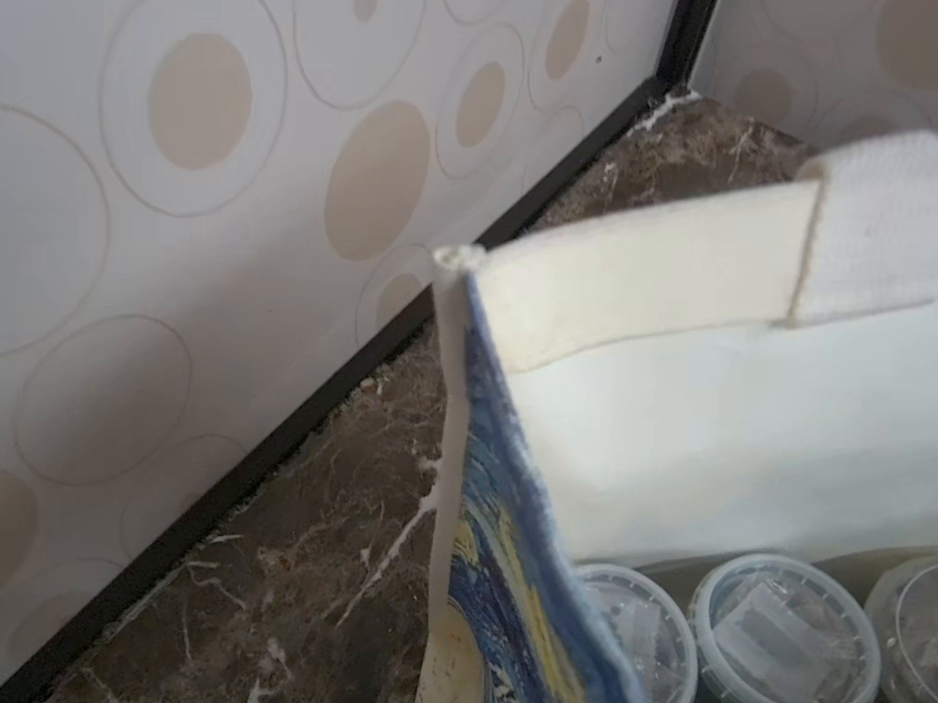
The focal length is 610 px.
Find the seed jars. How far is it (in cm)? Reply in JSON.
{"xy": [781, 642], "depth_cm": 24.0}
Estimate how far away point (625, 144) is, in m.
0.584
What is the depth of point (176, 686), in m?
0.364
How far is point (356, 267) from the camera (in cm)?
45.5
